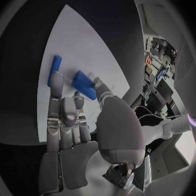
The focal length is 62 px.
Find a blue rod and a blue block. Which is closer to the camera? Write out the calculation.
Blue rod: pixel (54, 68), depth ≈ 8.7 cm
Blue block: pixel (85, 85), depth ≈ 11.6 cm
Compare the depths: 8.7 < 11.6
Closer to the camera: blue rod
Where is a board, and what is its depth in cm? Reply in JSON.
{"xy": [74, 47], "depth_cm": 9.3}
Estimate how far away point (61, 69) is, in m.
0.11
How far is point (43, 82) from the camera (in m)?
0.10
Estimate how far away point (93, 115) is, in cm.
28.7
